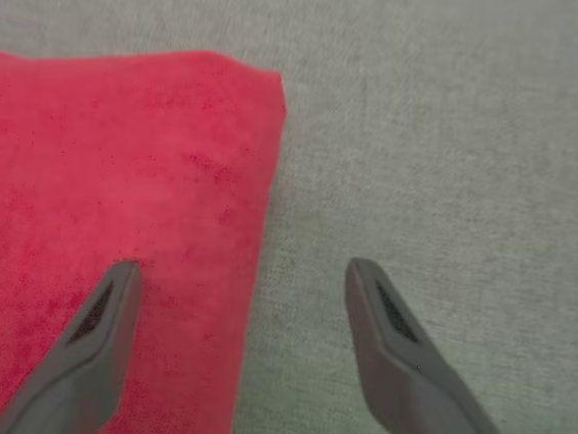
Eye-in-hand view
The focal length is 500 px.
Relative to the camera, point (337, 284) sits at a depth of 16.5 centimeters.
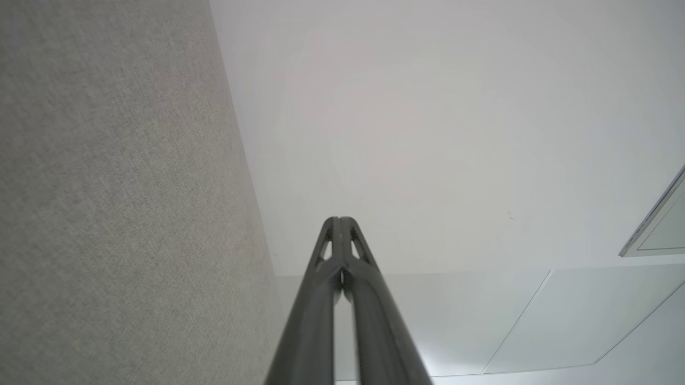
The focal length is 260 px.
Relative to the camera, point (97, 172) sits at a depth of 15.1 centimeters.
